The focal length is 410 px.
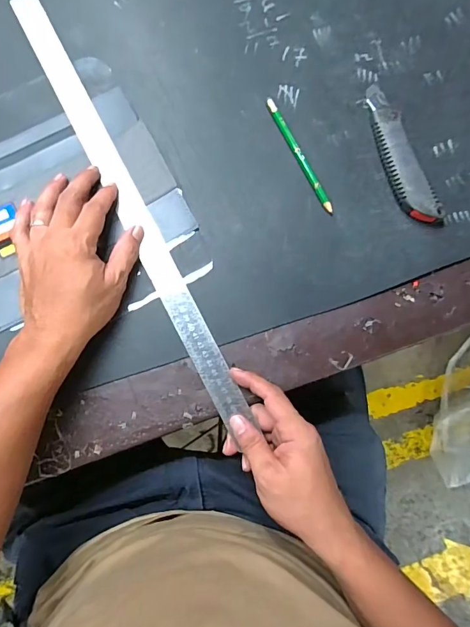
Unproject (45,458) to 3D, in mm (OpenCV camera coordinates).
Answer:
(-177, 135, 375)

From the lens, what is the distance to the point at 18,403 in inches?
12.45

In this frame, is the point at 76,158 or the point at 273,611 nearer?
the point at 273,611

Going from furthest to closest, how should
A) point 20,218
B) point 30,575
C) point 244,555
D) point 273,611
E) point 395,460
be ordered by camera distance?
point 395,460
point 30,575
point 20,218
point 244,555
point 273,611

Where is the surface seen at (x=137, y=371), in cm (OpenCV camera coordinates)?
(-9.4, 5.6, 39.0)

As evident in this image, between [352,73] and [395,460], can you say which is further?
[395,460]

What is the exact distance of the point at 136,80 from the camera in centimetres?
42.9

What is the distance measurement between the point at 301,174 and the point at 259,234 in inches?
3.02

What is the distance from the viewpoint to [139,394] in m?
0.39

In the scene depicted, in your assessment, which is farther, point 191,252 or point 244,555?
point 191,252

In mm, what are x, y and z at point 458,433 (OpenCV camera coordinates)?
(650, 348, 1189)

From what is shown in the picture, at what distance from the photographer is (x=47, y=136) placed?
1.363 feet

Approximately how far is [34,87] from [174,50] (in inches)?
5.97

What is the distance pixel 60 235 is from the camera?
354mm

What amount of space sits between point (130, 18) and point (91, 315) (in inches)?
13.02

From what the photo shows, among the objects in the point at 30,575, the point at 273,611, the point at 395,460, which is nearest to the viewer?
the point at 273,611

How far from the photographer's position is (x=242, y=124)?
1.413 feet

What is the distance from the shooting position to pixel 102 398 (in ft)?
1.27

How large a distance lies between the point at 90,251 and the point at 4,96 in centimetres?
21.7

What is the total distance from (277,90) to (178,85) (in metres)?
0.10

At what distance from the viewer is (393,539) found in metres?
1.13

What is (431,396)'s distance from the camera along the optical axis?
1.20 m

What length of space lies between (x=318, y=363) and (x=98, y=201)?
0.855 ft
